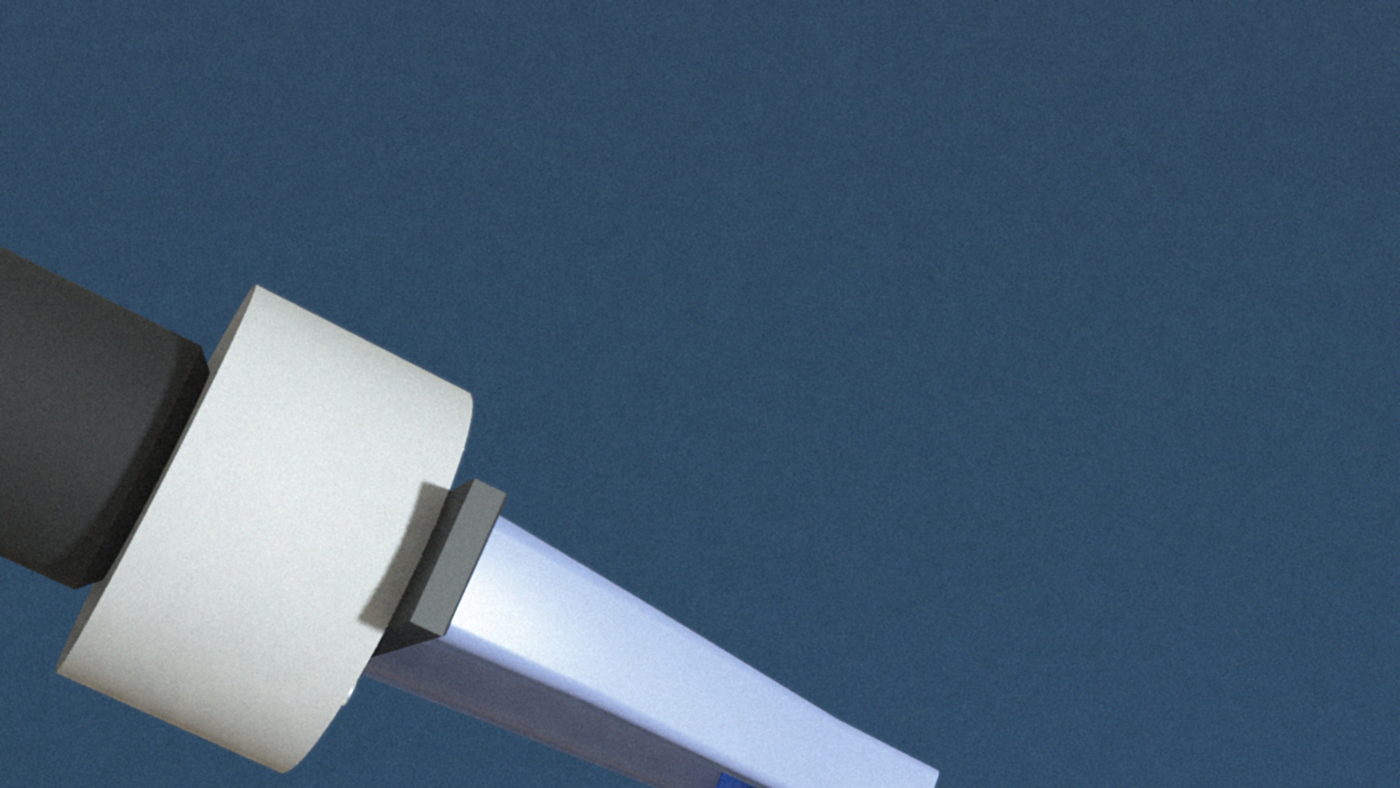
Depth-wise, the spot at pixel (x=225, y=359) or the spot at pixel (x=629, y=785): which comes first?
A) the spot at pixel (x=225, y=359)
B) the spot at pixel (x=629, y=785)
A
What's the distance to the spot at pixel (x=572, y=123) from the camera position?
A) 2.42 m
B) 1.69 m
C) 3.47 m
C
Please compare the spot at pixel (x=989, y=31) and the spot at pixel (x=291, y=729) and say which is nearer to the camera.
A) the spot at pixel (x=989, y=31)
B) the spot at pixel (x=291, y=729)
B
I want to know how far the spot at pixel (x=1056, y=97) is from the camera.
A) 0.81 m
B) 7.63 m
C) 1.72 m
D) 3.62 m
D
